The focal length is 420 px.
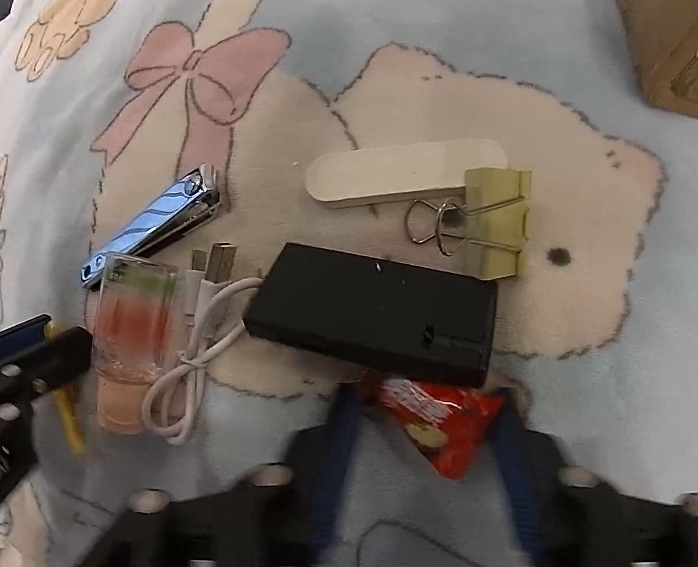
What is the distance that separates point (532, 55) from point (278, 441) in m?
0.165

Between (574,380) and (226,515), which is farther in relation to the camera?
(574,380)

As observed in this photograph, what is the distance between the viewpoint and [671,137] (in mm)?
114

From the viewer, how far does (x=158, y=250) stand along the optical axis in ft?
0.486

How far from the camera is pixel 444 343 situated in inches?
4.12

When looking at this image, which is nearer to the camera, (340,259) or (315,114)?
(340,259)

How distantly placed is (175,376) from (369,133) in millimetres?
108

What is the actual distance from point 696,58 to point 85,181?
0.246 meters

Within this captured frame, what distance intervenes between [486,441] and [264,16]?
0.190m

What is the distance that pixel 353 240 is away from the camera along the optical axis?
0.133 metres

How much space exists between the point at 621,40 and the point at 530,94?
0.056 m

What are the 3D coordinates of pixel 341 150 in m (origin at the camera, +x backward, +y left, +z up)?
(-0.139, 0.004, 0.046)

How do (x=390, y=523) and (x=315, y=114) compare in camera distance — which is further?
(x=315, y=114)

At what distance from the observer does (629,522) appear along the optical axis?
0.172 ft

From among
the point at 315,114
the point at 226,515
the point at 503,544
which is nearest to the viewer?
the point at 226,515

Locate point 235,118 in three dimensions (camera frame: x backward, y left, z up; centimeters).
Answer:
(-15.1, 4.6, 6.4)

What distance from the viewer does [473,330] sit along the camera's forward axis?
0.344 ft

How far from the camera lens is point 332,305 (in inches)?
4.57

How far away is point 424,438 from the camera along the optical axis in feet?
0.350

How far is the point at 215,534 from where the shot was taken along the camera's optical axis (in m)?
0.067

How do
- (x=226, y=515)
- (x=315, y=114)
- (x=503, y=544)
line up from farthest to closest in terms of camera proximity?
(x=315, y=114) > (x=503, y=544) > (x=226, y=515)

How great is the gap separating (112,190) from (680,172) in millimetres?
228

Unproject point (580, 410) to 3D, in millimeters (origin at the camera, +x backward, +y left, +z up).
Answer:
(-109, -70, -39)
